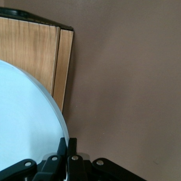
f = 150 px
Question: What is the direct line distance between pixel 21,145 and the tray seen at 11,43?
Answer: 0.126 m

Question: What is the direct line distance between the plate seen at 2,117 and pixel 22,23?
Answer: 0.115 m

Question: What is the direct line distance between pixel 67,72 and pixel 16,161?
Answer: 0.205 m

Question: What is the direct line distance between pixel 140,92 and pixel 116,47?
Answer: 0.124 m

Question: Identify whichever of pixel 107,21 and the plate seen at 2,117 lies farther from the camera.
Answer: Pixel 107,21

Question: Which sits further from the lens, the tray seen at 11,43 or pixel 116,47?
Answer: Pixel 116,47

